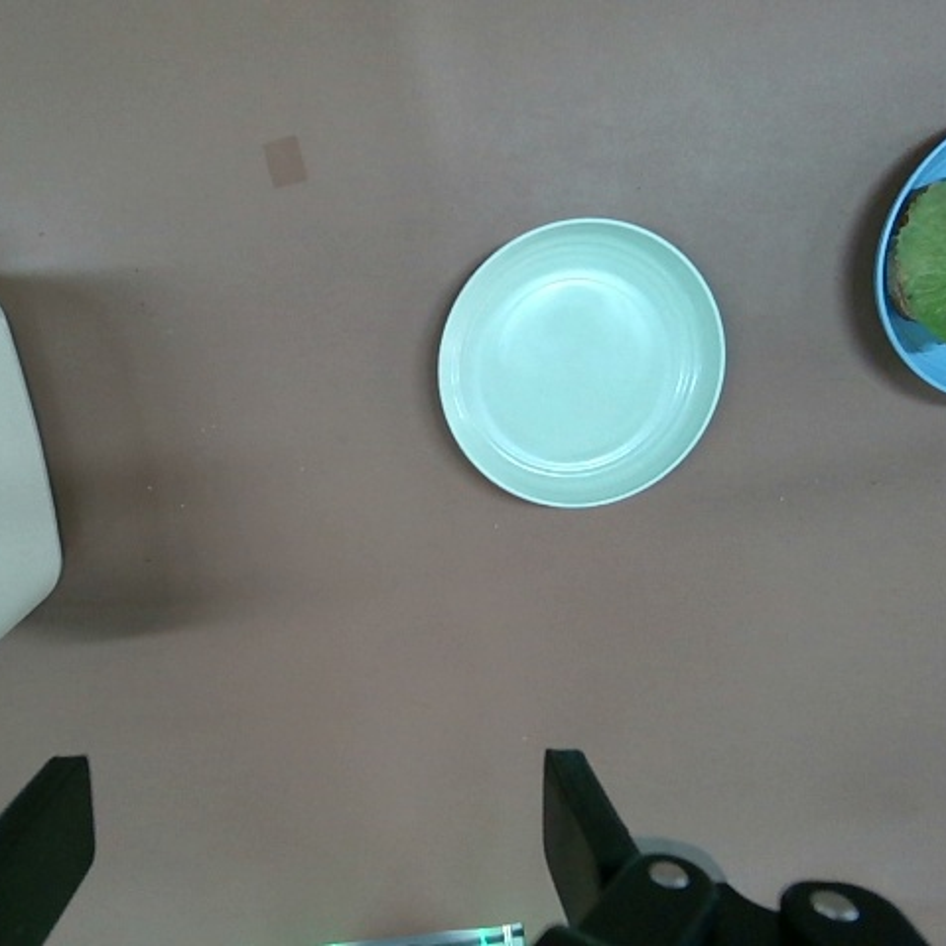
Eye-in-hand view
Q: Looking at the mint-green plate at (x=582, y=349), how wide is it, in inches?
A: Just about 7.8 in.
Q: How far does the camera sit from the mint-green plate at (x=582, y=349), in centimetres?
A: Roughly 54.2 cm.
